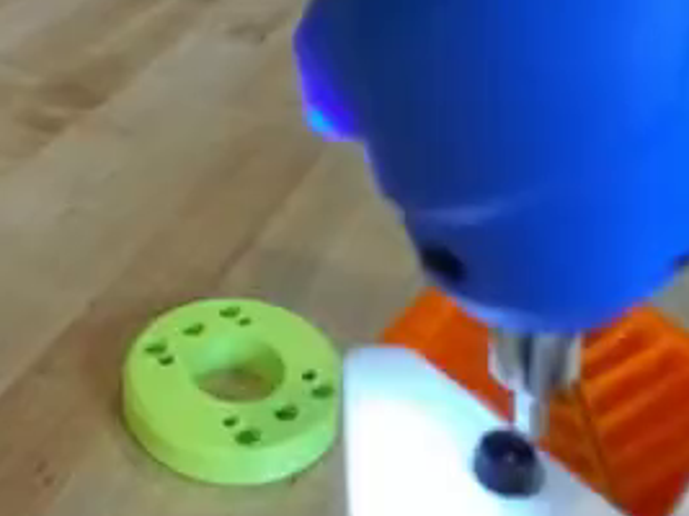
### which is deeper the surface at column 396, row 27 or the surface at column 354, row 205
The surface at column 354, row 205.

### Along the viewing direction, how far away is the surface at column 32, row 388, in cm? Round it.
About 38 cm.

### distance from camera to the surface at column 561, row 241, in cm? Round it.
About 12 cm.

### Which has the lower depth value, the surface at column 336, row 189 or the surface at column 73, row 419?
The surface at column 73, row 419.

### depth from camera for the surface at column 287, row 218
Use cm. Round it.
About 50 cm.

